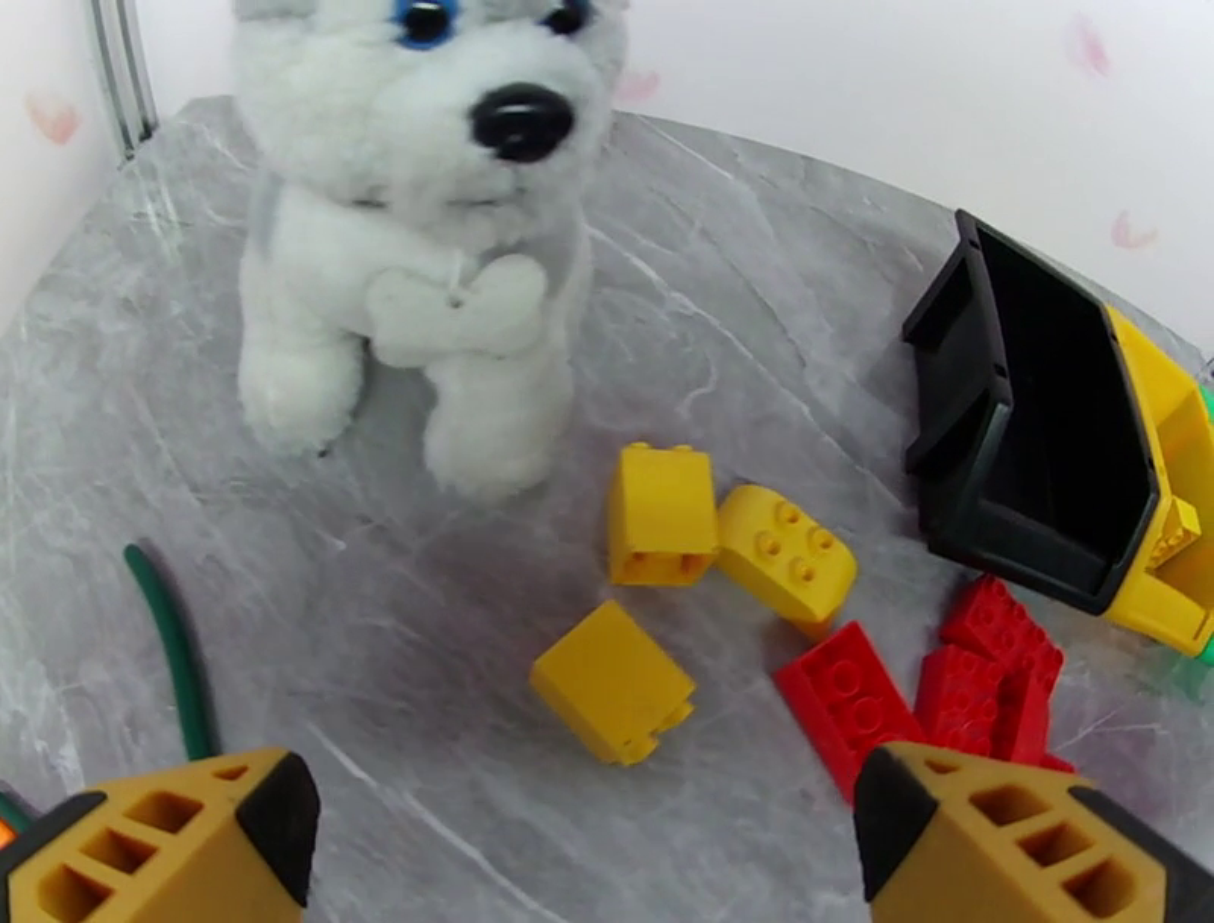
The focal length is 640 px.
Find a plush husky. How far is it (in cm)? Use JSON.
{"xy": [427, 132], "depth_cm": 11.0}
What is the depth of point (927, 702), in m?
0.211
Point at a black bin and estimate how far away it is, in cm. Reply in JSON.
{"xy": [1031, 463], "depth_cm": 29.2}
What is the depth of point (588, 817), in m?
0.187
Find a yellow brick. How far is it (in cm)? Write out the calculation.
Position in the image: (659, 504)
Opposite edges: (662, 450), (662, 585)
Size in the image = 585 - 450 = 135 px
Real size ~ 4.8 cm
Distance = focal length * real size / size in the image = 640 * 4.8 / 135 = 22.8 cm
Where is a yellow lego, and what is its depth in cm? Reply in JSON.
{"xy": [609, 680], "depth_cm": 18.1}
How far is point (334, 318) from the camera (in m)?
0.188
